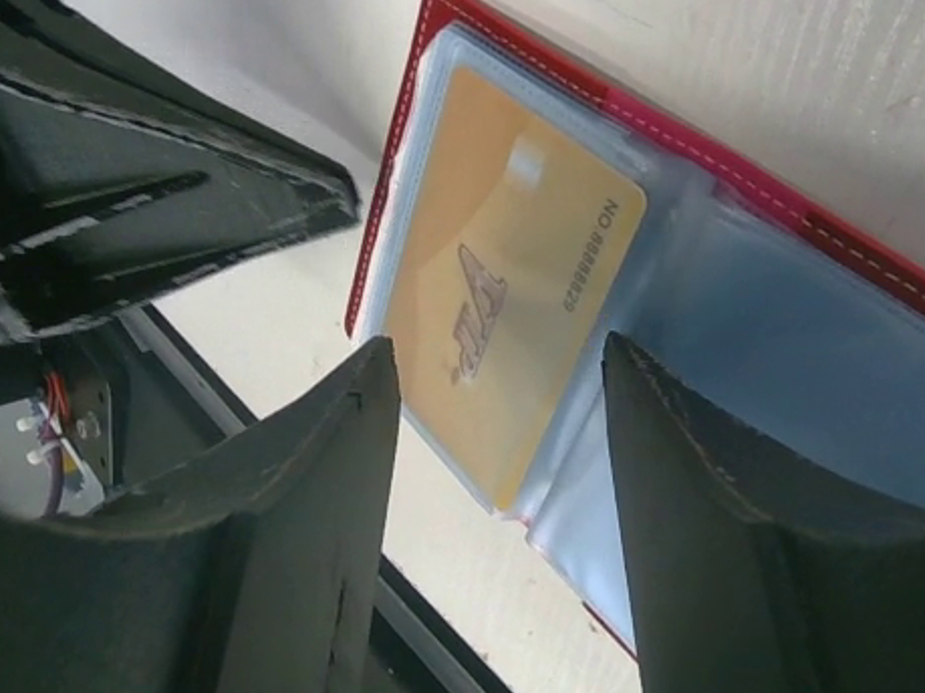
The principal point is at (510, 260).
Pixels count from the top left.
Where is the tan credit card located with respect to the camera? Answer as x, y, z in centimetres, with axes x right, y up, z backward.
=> (0.3, 0.7, -15.8)
